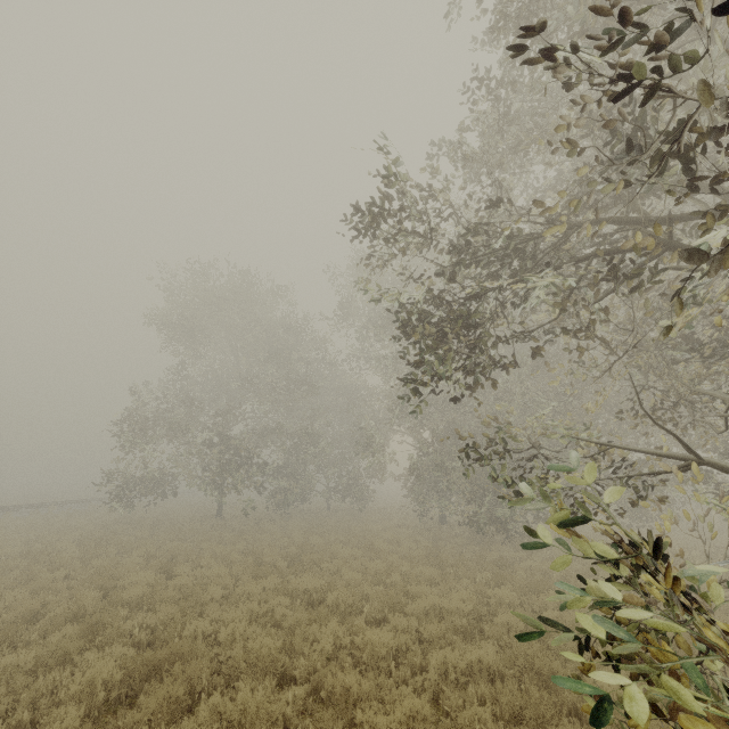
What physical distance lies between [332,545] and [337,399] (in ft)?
38.3

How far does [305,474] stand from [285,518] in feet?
11.4

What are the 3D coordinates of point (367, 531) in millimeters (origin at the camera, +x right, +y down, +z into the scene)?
(154, 9027, 19719)

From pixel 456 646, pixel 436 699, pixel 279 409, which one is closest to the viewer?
pixel 436 699

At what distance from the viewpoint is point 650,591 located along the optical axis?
2010mm

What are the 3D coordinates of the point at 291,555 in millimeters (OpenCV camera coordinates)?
(-2713, 7046, 13461)

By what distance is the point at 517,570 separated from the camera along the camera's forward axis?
1187cm

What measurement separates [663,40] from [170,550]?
1733 centimetres

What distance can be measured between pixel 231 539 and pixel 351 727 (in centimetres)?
1303

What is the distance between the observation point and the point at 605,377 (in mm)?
15297

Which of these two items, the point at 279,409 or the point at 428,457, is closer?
the point at 428,457

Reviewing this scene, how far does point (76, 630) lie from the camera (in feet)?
23.7

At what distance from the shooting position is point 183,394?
2255 cm

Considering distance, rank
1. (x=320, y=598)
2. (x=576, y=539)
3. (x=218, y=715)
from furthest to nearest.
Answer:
(x=320, y=598) > (x=218, y=715) > (x=576, y=539)

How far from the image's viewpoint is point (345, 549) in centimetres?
1551

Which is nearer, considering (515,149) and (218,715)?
(218,715)

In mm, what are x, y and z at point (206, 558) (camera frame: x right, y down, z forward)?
(-5430, 6685, 12547)

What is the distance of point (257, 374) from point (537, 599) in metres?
17.9

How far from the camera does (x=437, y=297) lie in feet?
19.4

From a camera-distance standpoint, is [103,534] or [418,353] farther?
[103,534]

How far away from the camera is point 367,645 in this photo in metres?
6.71

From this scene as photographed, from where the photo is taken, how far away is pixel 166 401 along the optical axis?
2188cm

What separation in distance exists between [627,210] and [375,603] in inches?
373
